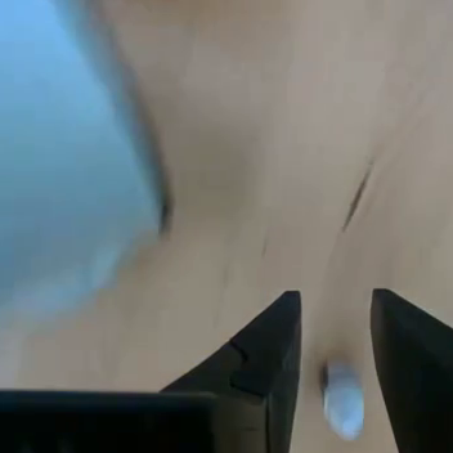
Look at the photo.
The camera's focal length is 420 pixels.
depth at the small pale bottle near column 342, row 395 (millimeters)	219
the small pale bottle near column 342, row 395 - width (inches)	0.9
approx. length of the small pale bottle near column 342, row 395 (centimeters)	4.3
